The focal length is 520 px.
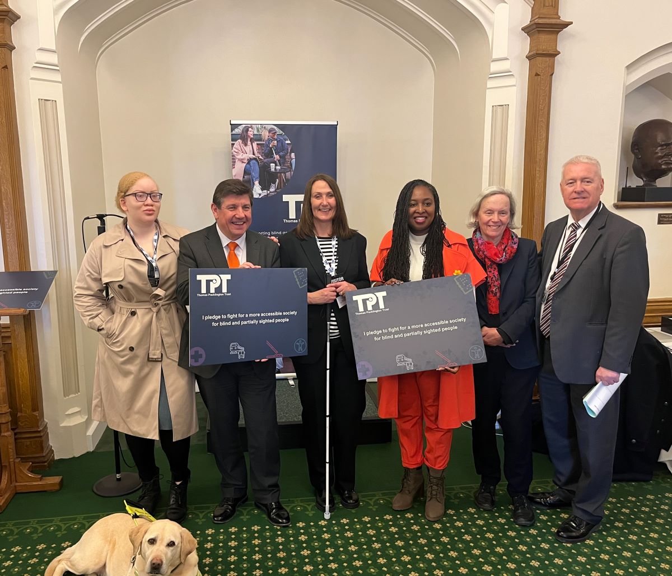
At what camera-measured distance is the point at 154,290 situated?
7.97 feet

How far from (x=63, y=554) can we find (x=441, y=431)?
69.3 inches

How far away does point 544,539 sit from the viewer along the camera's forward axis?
2.52m

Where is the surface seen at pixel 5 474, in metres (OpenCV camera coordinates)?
(-1.83, 1.03, 2.88)

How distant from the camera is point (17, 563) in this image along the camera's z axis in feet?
7.71

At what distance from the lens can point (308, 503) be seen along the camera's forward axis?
281 cm

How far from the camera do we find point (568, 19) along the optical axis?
136 inches

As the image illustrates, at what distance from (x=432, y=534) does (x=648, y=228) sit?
2.79 metres

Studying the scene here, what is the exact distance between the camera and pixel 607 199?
3787mm

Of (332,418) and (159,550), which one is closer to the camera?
(159,550)

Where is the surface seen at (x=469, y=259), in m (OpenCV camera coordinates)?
(0.63, -0.14, 2.46)

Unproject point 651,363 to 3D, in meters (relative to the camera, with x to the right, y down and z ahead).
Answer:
(1.75, 0.42, 2.89)

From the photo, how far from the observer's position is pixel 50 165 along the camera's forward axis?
320cm

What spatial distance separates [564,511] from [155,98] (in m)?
4.08

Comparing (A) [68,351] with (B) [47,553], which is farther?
(A) [68,351]

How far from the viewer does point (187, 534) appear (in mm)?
1904

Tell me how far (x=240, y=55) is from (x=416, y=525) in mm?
3721

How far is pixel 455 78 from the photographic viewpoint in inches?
162

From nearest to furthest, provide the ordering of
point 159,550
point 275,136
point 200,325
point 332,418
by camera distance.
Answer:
point 159,550
point 200,325
point 332,418
point 275,136

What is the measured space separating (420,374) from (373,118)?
275 centimetres

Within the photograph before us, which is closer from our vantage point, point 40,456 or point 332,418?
point 332,418

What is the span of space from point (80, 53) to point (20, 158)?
3.29ft

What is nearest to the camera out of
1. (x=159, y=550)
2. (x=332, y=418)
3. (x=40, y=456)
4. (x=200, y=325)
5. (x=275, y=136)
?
(x=159, y=550)
